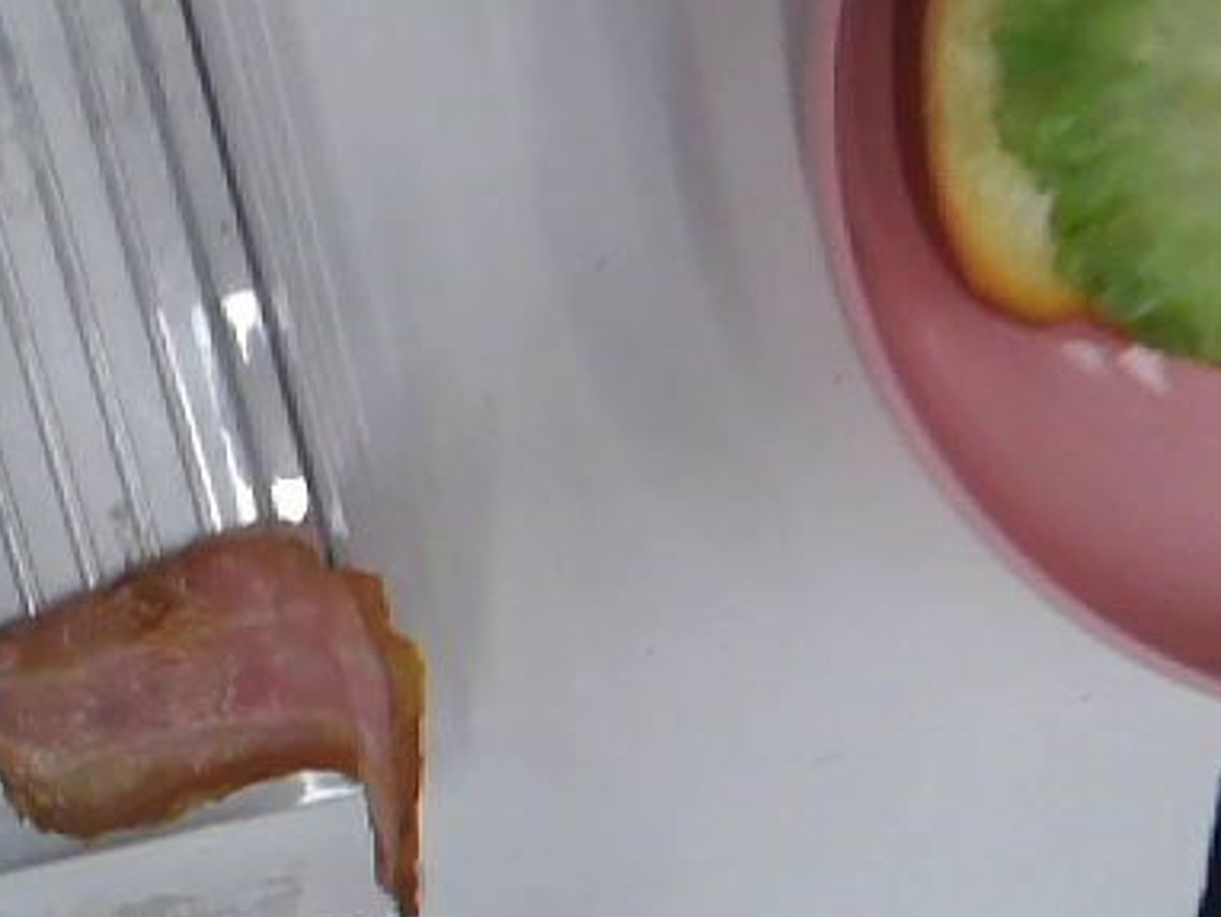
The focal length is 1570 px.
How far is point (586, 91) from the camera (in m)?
0.273
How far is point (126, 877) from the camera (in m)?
0.285
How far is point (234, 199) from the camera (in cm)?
27.0
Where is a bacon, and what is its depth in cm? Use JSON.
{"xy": [238, 662], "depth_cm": 27.4}
